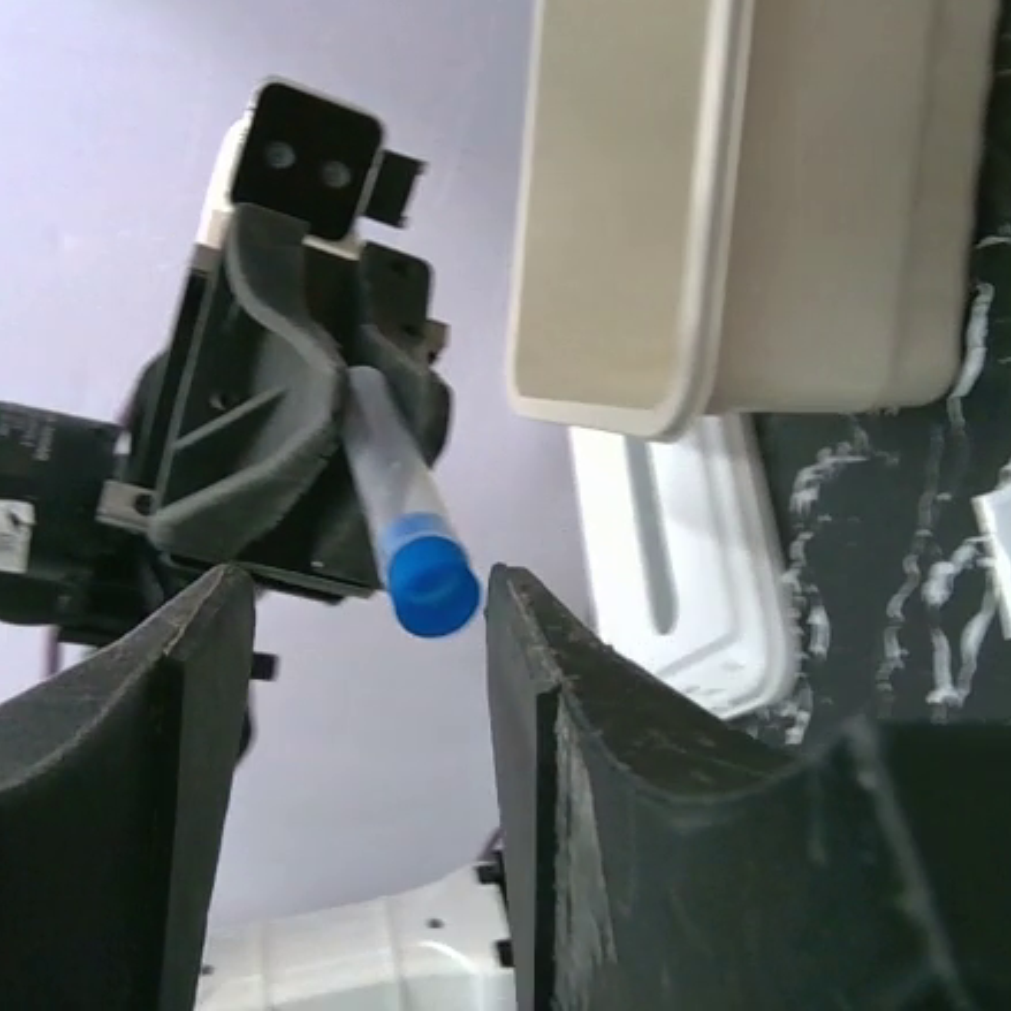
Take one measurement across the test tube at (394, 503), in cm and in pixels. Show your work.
True size ≈ 1.2 cm
Endpoints: (366, 516), (436, 486)
Size in the image = sqrt((436 - 366)^2 + (516 - 486)^2) = 76 px
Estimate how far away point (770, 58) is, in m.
0.370
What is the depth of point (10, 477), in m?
0.306
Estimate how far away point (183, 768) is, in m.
0.098
